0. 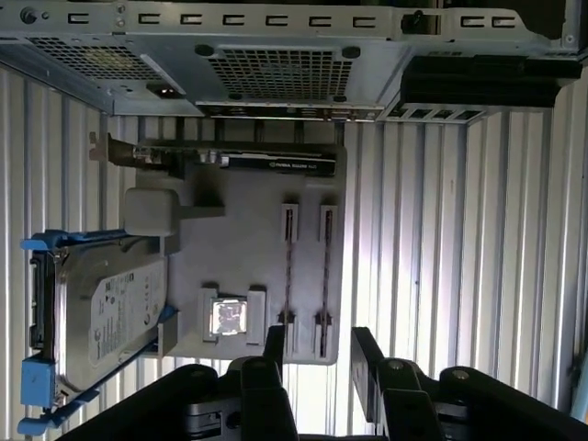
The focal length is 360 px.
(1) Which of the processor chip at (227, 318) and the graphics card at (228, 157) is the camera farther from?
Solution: The processor chip.
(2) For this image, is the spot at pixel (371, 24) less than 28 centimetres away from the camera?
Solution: Yes.
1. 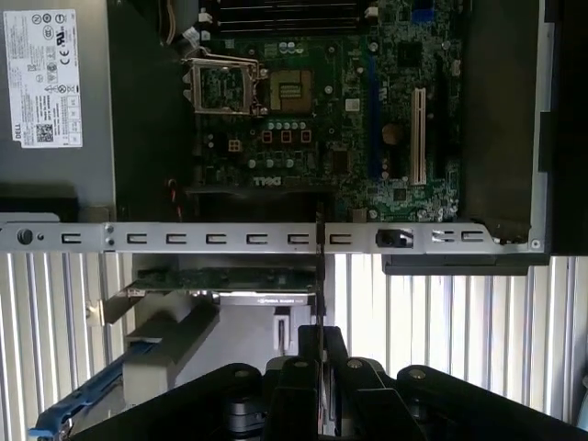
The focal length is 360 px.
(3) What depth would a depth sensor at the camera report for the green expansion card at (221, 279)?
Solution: 31.7 centimetres.
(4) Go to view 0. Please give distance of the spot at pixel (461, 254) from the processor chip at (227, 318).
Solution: 23.6 centimetres.
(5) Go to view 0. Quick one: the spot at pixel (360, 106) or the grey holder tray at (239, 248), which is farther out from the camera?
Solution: The grey holder tray at (239, 248).
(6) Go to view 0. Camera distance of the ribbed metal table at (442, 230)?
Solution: 35.3 centimetres.
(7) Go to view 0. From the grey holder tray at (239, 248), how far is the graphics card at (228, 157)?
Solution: 10.6 centimetres.
